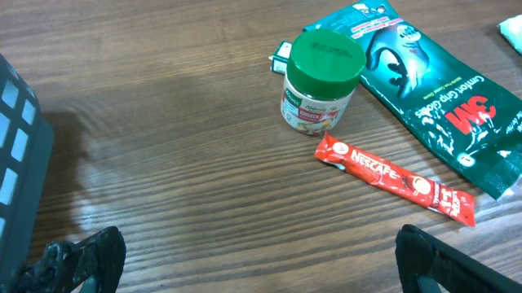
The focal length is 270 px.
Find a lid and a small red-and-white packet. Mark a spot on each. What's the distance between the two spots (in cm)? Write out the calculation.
Lid: pixel (327, 61), depth ≈ 22.3 cm
Small red-and-white packet: pixel (450, 202), depth ≈ 24.2 cm
Difference in the image plane ≈ 17.1 cm
Depth difference = 24.2 - 22.3 = 1.9 cm
Total distance = sqrt(difference in the image plane^2 + depth difference^2) = sqrt(17.1^2 + 1.9^2) = 17.2 cm
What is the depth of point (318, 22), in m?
0.357
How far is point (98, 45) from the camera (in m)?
0.343
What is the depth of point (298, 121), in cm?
26.7
